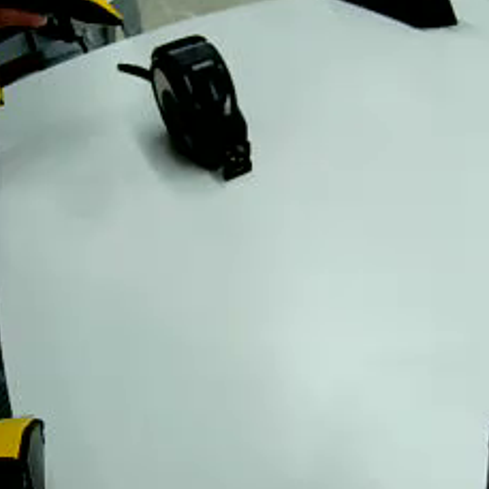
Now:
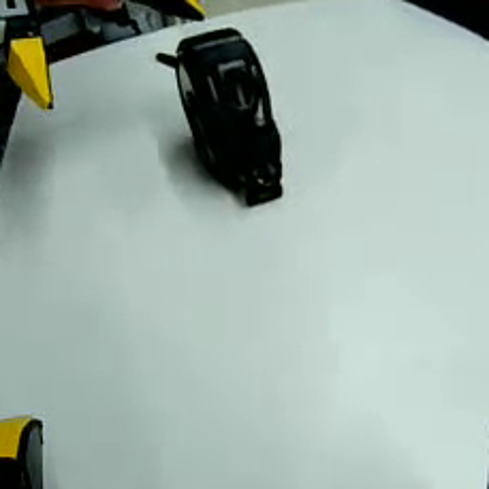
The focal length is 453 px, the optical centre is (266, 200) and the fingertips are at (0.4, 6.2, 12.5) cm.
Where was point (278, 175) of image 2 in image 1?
[247, 153]
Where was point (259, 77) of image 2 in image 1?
[225, 74]
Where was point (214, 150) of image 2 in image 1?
[191, 137]
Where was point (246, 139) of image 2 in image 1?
[218, 126]
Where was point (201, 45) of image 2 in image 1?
[174, 51]
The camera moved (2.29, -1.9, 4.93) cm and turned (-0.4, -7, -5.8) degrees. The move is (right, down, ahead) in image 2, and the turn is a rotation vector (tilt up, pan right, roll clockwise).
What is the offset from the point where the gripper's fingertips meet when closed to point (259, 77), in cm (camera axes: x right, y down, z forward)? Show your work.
Match in image 1: (225, 74)
Lens distortion: small
Without the rotation = (225, 74) rotated by (0.4, 7, 5.8) degrees = (293, 70)
Disparity in x = 293 - 259 = 34 px
Pixels from centre = 293 - 266 = 27 px
Depth = (focal length * move right - pixels from centre * move ahead) / disparity = (453 * 2.29 - 27 * 4.93) / 34 = (1037.37 - 133.11) / 34 = 904.26 / 34 = 26.6 cm
Right of the camera ~ -0.4 cm
Down from the camera ~ -7.4 cm
Offset = (right, down, depth) - fingertips = (-0.4, -7.4, 26.6) - (0.4, 6.2, 12.5) = (-0.8, -13.6, 14.1) cm
Would the fingertips close on that exact spot? no
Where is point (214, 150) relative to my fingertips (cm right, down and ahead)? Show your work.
Match in image 1: (191, 137)
Lens distortion: small
Without the rotation = (191, 137) rotated by (0.4, 7, 5.8) degrees = (254, 130)
Disparity in x = 254 - 214 = 40 px
Pixels from centre = 254 - 266 = -12 px
Depth = (focal length * move right - pixels from centre * move ahead) / disparity = (453 * 2.29 - (-12) * 4.93) / 40 = (1037.37 - (-59.16)) / 40 = 1096.53 / 40 = 27.4 cm
Right of the camera = (x - centre x) * depth / focal length = (214 - 266) * 27.4 / 453 = -3.1 cm
Down from the camera = (y - centre y) * depth / focal length = (150 - 200) * 27.4 / 453 = -3.0 cm
Offset = (right, down, depth) - fingertips = (-3.1, -3.0, 27.4) - (0.4, 6.2, 12.5) = (-3.5, -9.2, 14.9) cm
Would the fingertips close on that exact spot? no
